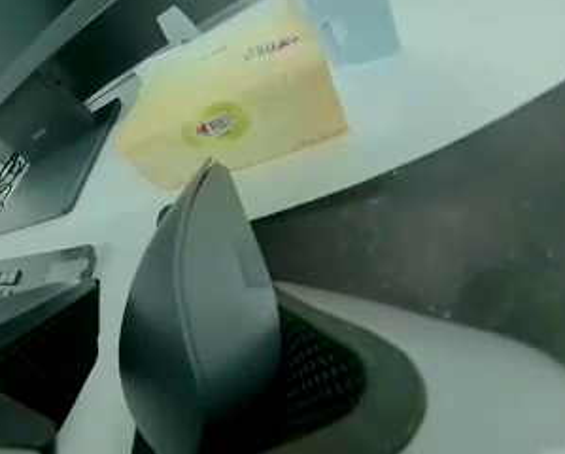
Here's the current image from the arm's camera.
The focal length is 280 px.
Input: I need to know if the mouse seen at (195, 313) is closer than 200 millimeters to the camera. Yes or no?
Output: yes
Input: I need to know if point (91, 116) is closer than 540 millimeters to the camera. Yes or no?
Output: yes
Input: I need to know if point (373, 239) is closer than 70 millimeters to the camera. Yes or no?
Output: no
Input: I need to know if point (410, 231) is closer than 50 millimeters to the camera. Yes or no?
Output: no
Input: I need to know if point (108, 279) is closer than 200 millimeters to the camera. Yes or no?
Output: yes
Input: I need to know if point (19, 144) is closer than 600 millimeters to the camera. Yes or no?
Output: yes
